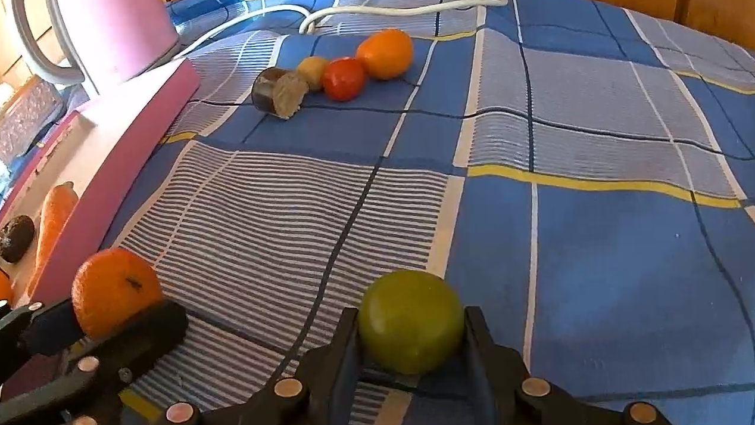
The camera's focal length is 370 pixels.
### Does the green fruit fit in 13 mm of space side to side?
No.

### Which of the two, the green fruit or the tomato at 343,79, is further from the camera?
The tomato.

